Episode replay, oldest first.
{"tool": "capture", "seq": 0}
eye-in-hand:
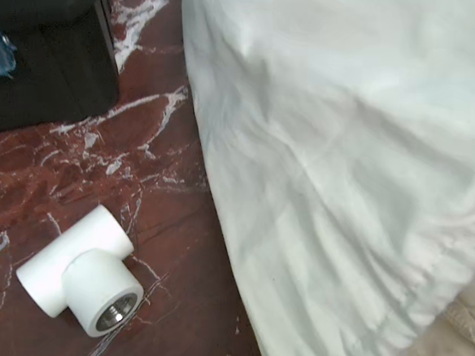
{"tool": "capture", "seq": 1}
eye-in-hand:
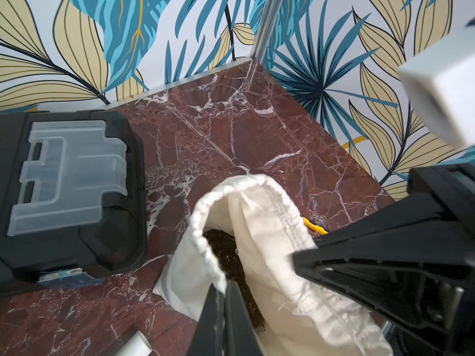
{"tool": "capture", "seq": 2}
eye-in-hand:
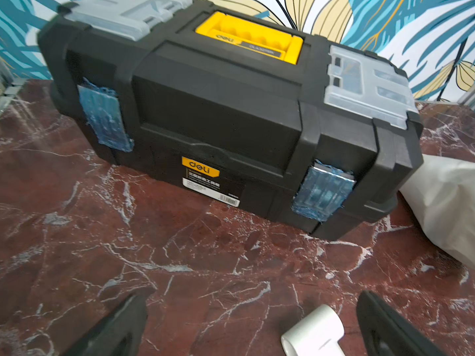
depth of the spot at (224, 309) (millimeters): 260
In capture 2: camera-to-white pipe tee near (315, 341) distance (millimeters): 220
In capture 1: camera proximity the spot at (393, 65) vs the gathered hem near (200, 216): gathered hem near (200, 216)
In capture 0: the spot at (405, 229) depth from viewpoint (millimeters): 113
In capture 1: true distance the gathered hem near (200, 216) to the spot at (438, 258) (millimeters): 106
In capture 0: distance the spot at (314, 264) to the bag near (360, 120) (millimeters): 48
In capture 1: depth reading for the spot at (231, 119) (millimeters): 559
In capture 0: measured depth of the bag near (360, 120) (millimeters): 133
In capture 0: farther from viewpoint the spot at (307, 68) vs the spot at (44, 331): spot at (44, 331)
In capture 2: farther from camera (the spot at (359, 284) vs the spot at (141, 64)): spot at (359, 284)
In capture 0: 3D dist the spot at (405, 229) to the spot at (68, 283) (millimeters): 168
